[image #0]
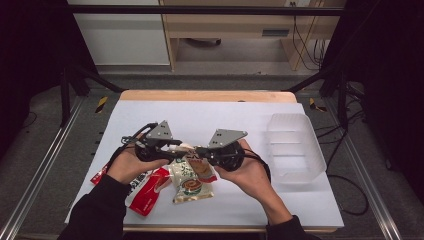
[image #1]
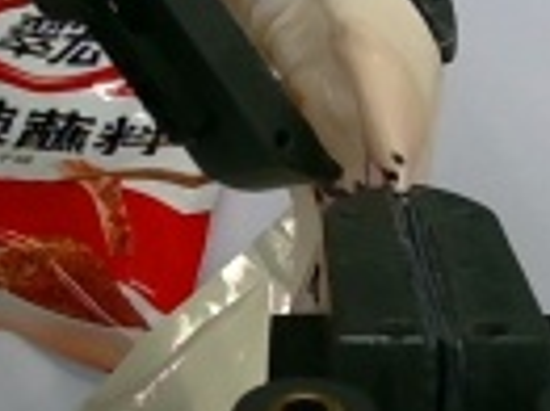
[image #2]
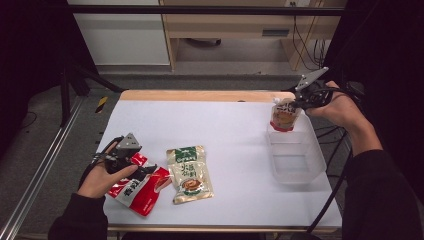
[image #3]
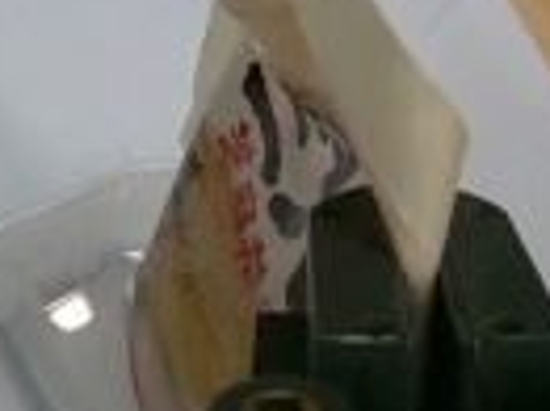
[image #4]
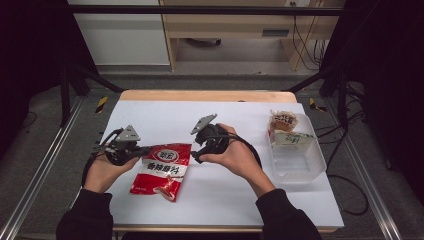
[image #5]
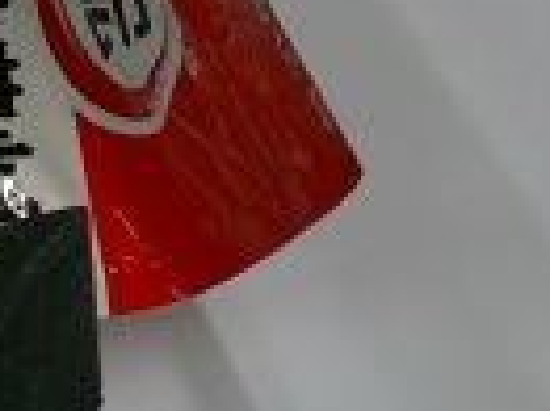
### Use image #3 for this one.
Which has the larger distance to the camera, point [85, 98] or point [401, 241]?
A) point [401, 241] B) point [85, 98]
B

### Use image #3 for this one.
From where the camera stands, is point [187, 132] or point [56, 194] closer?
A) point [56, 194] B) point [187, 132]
B

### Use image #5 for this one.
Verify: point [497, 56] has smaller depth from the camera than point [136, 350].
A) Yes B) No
B

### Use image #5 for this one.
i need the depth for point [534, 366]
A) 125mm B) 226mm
B

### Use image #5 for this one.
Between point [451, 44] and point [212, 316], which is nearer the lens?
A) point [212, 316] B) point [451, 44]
A

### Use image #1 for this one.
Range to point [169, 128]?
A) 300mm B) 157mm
B

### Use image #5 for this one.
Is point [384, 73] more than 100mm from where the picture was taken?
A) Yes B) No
A

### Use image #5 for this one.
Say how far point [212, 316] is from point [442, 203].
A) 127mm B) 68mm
B

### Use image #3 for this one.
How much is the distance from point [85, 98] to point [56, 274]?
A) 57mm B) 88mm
A

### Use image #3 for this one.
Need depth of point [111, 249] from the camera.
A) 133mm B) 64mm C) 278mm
C

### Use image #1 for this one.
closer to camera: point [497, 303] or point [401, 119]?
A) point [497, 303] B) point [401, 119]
A

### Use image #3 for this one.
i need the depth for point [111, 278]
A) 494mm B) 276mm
B

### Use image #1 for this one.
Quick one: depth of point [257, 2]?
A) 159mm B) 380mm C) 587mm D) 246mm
A

